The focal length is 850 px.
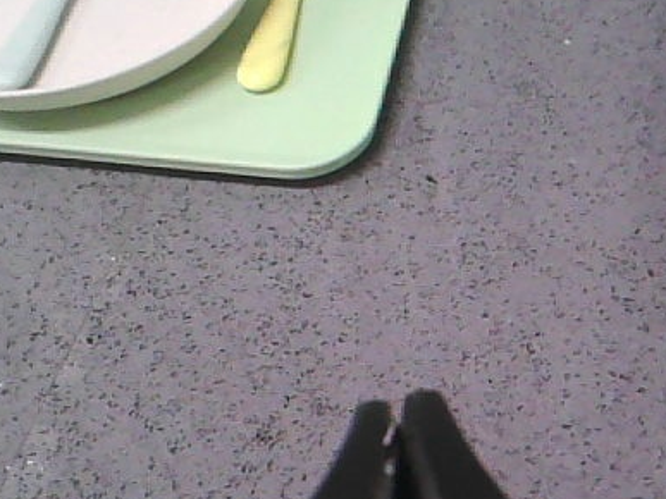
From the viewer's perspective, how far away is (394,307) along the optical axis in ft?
1.06

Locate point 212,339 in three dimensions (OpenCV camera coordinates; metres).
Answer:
(-0.045, 0.034, 0.325)

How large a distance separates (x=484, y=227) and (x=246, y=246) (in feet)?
0.32

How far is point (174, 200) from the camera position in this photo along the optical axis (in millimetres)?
372

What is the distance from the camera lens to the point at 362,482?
0.09 metres

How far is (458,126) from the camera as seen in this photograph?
38.1 centimetres

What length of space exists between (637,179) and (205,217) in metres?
0.18

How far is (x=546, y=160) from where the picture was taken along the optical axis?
0.36m

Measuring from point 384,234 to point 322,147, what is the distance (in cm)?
5.5

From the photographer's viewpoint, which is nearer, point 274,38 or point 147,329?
point 147,329

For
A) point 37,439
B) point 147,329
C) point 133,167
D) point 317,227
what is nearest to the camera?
point 37,439

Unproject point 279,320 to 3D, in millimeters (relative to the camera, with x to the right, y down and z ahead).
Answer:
(-20, 27, 327)

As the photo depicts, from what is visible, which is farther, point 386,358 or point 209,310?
point 209,310

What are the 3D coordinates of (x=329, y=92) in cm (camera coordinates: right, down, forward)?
(-0.2, -7.5, 40.1)

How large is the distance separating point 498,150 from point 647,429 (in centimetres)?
14.1

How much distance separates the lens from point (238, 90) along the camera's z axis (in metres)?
0.41

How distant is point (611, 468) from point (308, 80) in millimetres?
229

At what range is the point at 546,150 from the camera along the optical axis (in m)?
0.37

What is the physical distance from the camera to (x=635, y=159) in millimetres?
356

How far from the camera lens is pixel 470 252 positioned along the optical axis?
33.6cm

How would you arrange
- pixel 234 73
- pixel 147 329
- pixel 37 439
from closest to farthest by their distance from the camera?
pixel 37 439 → pixel 147 329 → pixel 234 73
